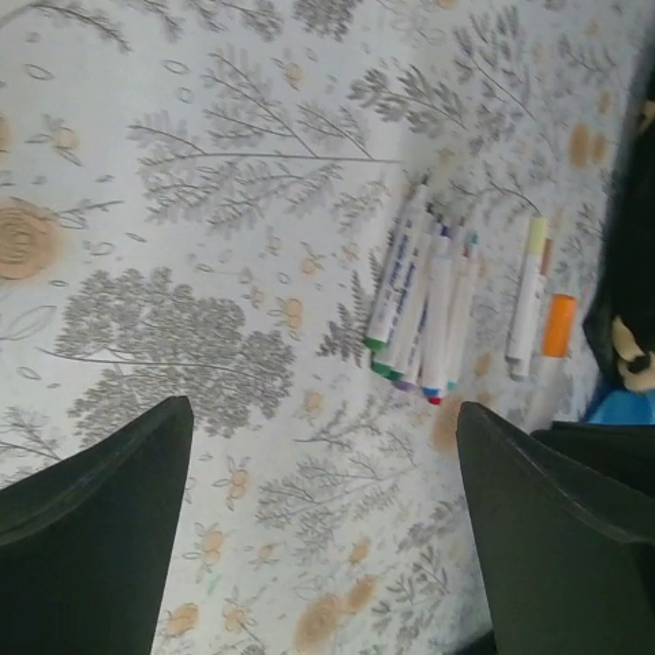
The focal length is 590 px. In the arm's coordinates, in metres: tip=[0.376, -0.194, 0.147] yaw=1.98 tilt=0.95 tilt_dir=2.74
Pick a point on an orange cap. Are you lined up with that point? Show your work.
Orange cap: pixel (556, 341)
Spot straight below the gripper: (93, 315)
Gap right in the image ≈ 0.420 m
Gap up in the image ≈ -0.096 m
Image right, in the arm's axes = (cos(yaw), sin(yaw)) = (cos(1.98), sin(1.98)) = (-0.398, 0.917)
Image up, in the arm's axes = (-sin(yaw), cos(yaw)) = (-0.917, -0.398)
Move = gap right × image right + gap up × image up = 0.420 × (-0.398, 0.917) + (-0.096) × (-0.917, -0.398) = (-0.079, 0.423) m
Goal = tip + move = (0.376, -0.194) + (-0.079, 0.423) = (0.297, 0.229) m
Distance to move = √((-0.079)² + 0.423²) = 0.430 m
Lined up (within 0.02 m)? 0.430 ≥ 0.02, so no
